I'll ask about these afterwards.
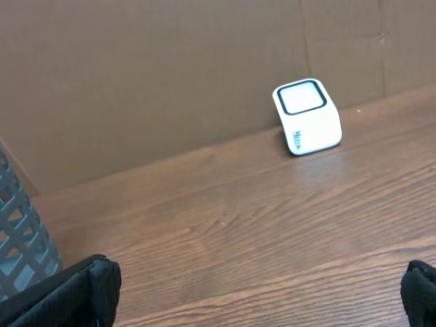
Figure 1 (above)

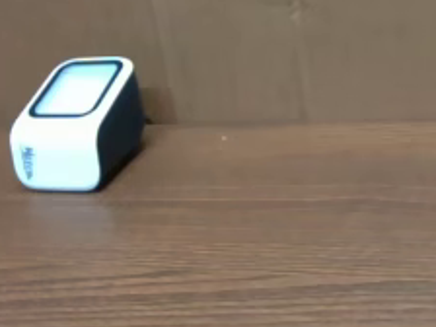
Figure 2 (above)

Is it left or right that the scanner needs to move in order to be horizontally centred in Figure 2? right
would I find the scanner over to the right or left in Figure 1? right
